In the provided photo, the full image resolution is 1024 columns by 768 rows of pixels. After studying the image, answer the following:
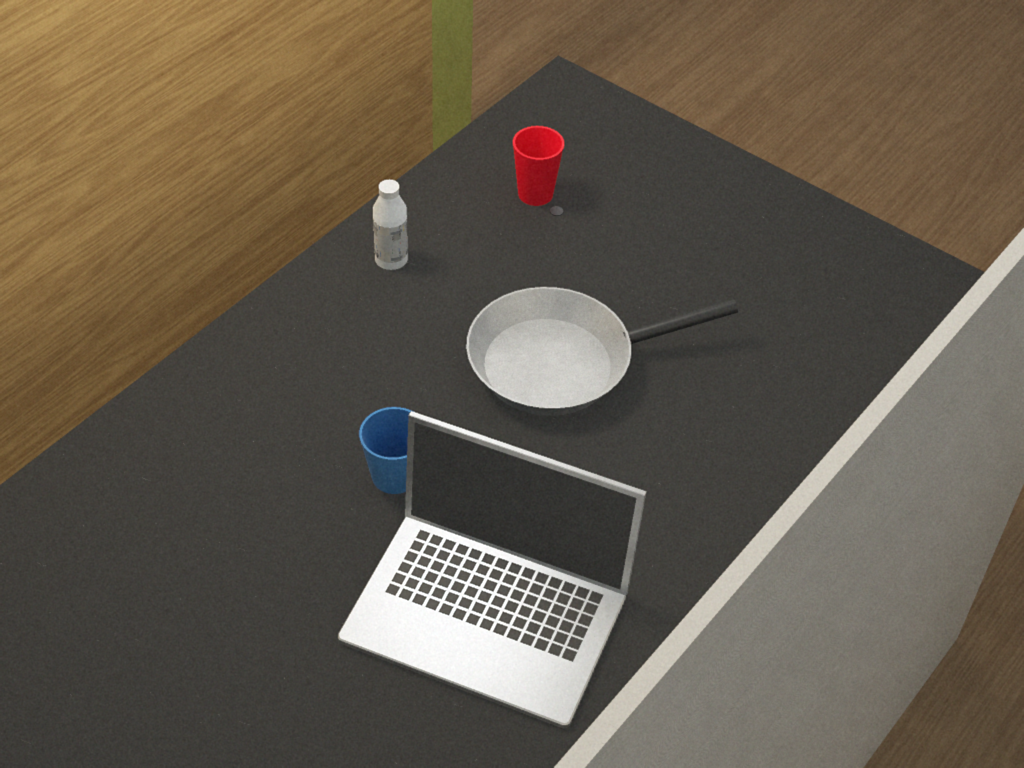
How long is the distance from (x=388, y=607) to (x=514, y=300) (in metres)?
0.56

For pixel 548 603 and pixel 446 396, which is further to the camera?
pixel 446 396

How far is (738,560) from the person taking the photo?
4.997 feet

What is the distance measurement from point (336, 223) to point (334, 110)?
0.27 meters

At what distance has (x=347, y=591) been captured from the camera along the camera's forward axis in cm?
214.8

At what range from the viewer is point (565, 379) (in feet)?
7.88

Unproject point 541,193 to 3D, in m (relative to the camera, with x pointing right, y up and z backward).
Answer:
(0.047, 0.305, -2.630)

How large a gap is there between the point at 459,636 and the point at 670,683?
65.6 cm

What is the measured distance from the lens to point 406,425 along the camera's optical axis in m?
2.25

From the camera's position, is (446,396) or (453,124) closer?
(446,396)

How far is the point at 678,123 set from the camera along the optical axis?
280.3cm

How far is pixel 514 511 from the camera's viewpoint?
6.961 ft

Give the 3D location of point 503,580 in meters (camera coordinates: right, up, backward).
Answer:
(-0.011, -0.258, -2.151)

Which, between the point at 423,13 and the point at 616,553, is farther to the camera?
the point at 423,13

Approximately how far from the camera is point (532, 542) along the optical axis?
2.15 metres

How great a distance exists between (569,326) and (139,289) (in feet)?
2.59

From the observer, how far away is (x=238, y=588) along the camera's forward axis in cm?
214.5
